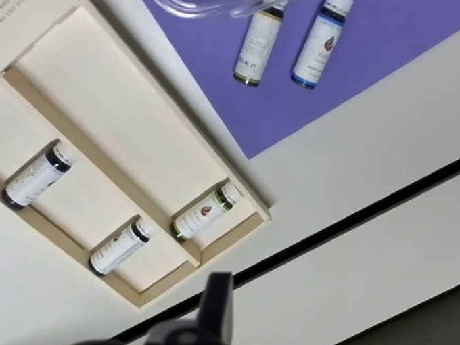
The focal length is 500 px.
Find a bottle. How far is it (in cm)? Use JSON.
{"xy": [219, 201], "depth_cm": 47.7}
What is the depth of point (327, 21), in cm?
40.4
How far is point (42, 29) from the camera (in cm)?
37.2
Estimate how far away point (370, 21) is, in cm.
42.8
